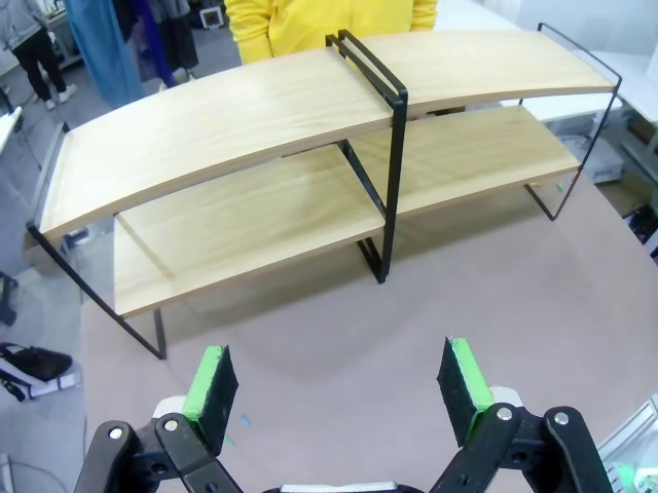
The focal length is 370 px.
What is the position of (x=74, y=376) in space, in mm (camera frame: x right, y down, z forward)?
(-1239, 606, 1451)

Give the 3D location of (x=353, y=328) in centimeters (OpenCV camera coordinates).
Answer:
(3.9, 12.4, 59.7)

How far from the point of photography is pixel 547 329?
56.7 cm

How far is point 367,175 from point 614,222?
0.62 m

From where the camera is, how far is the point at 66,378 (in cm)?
143.7

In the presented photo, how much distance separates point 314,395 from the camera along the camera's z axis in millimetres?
537

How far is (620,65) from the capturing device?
4.118 feet

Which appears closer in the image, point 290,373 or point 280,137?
point 280,137

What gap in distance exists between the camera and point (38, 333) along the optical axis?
1.59 meters

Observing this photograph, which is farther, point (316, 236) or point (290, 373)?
point (290, 373)

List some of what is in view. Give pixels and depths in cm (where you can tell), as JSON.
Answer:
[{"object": "table", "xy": [464, 299], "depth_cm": 61.2}, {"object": "shelves", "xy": [308, 155]}]

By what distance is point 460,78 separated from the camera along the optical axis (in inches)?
15.96

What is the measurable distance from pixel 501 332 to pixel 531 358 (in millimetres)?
71

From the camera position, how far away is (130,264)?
1.632 ft

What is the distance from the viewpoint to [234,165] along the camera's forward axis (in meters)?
0.34

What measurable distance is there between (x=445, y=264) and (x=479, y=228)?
117 mm

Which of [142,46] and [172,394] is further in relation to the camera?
[142,46]

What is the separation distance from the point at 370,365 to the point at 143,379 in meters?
0.38
